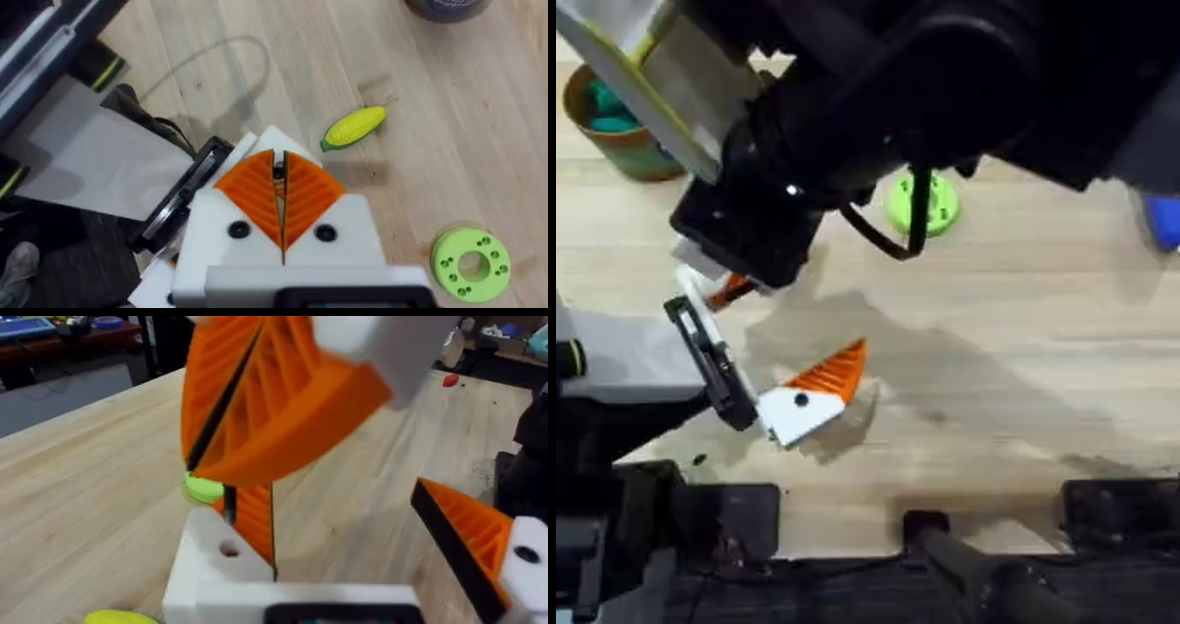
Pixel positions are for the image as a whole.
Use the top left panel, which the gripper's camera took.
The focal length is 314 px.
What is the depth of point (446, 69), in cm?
41.5
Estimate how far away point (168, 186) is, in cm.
22.0
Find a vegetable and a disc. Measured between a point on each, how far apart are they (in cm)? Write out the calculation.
Vegetable: pixel (353, 128), depth ≈ 38.6 cm
Disc: pixel (470, 256), depth ≈ 39.8 cm
Gap in the image plane ≈ 22.2 cm
Depth gap = 39.8 − 38.6 = 1.2 cm
Total distance = √(gap in the image plane² + depth gap²) = √(22.2² + 1.2²) = 22.2 cm
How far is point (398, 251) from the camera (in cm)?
40.5
